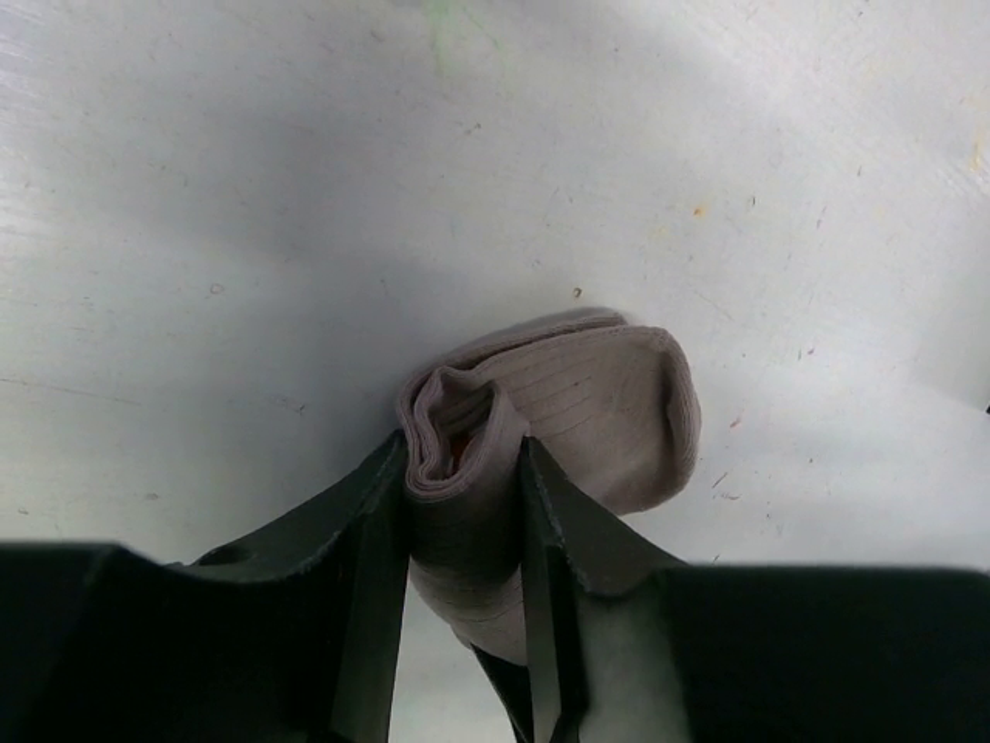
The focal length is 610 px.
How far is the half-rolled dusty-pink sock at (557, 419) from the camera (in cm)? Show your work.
Physical span ~ 9.0 cm
Edge pixels: (413, 580), (642, 326)
Span in the image = sqrt((642 - 413)**2 + (580 - 326)**2) = 342 px
Distance = focal length * physical span / span in the image = 610 * 9.0 / 342 = 16.1 cm
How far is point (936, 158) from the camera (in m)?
0.21
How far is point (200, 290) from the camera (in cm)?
11.6
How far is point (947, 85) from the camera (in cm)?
19.9
